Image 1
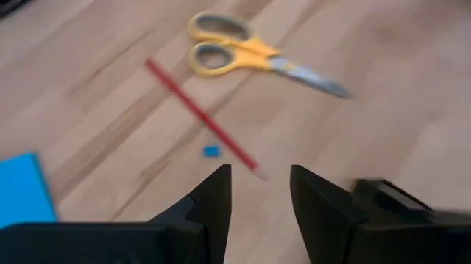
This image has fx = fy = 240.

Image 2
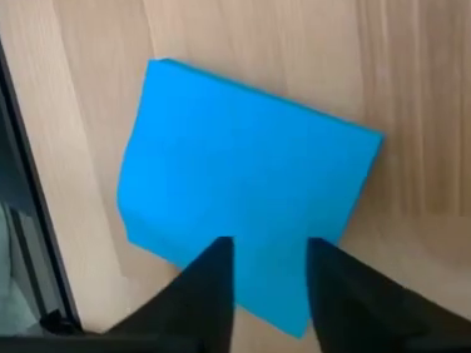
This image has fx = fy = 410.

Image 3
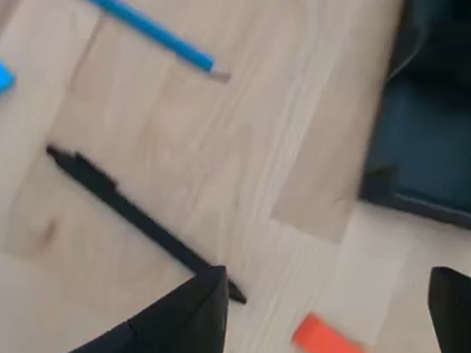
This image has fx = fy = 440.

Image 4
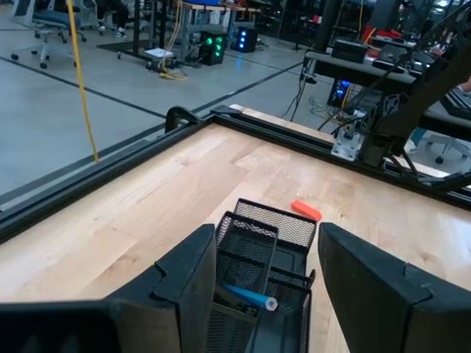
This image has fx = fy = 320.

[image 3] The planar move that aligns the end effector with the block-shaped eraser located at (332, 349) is 2 centimeters to the right and 12 centimeters down.
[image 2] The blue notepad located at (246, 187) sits 2 centimeters from the gripper's fingertips.
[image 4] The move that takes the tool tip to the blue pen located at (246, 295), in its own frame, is 1 centimeter to the left, 9 centimeters down and 8 centimeters forward.
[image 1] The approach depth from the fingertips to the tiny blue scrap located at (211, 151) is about 12 centimeters.
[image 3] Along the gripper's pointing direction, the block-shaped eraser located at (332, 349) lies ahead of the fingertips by 13 centimeters.
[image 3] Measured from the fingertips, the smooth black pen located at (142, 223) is 17 centimeters away.
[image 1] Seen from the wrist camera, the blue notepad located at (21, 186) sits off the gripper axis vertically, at 6 centimeters down.
